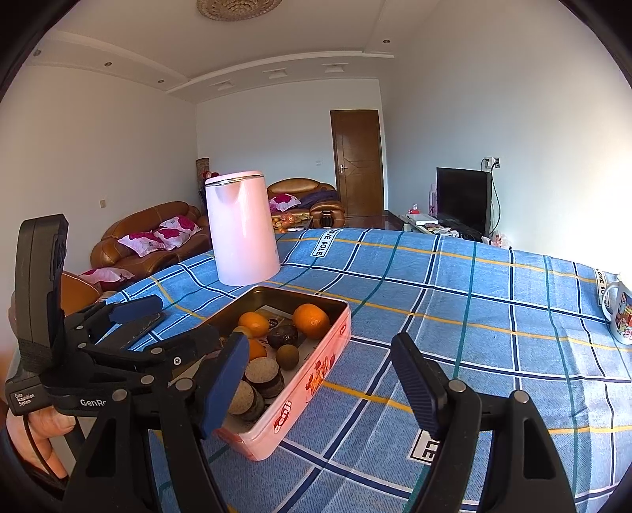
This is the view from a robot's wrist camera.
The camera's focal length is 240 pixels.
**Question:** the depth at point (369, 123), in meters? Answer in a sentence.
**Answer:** From the look of it, point (369, 123) is 3.8 meters from the camera.

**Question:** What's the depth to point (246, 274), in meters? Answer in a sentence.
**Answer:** The distance between the lens and point (246, 274) is 0.5 meters.

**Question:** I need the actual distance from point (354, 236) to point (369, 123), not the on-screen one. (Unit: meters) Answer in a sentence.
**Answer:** Measured in 3D, the distance from point (354, 236) to point (369, 123) is 4.3 meters.

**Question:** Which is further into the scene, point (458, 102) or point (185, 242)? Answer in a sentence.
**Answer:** Looking at point (458, 102) and point (185, 242), the one further back is point (185, 242).

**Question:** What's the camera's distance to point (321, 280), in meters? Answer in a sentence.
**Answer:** The camera sees point (321, 280) at a depth of 0.4 meters.

